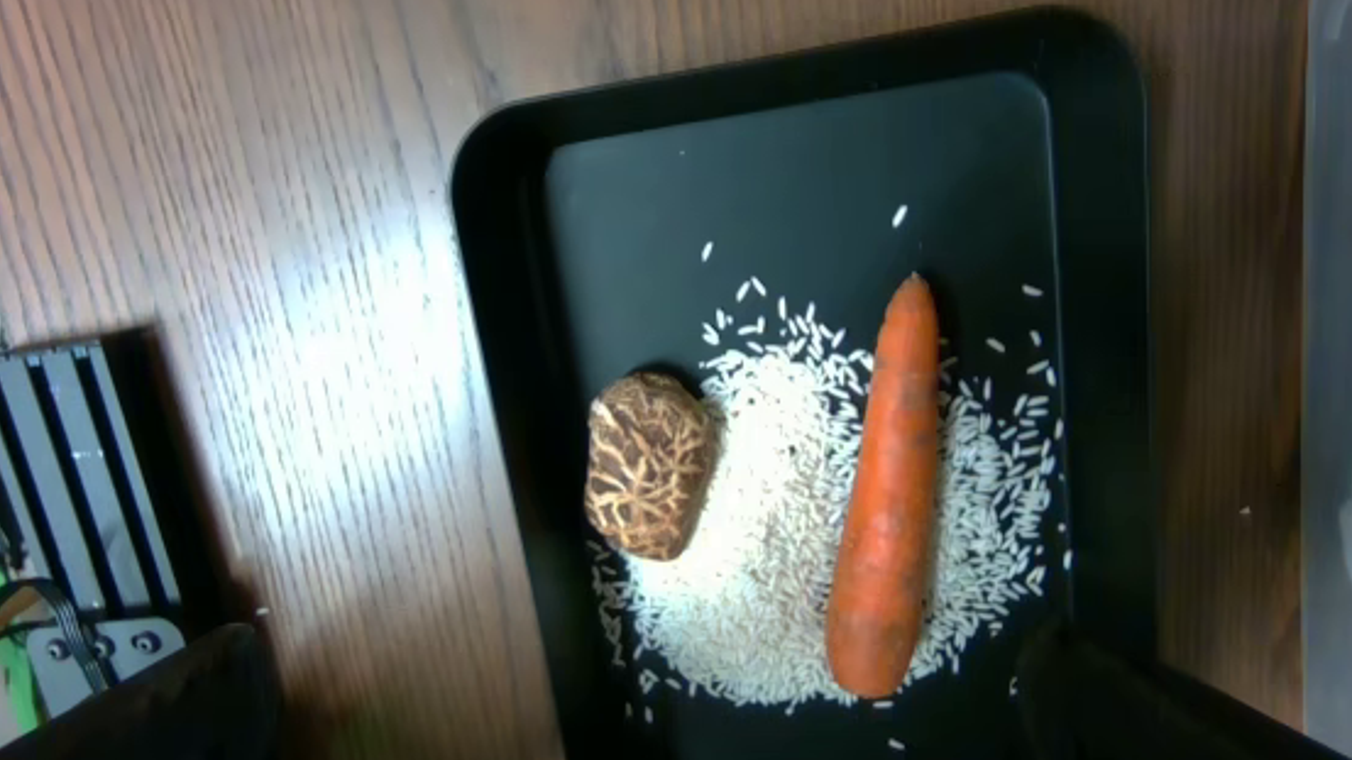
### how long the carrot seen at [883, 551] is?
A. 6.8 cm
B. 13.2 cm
B. 13.2 cm

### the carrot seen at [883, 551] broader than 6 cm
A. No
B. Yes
A. No

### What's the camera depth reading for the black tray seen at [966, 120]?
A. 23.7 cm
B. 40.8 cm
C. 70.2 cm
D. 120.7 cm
A. 23.7 cm

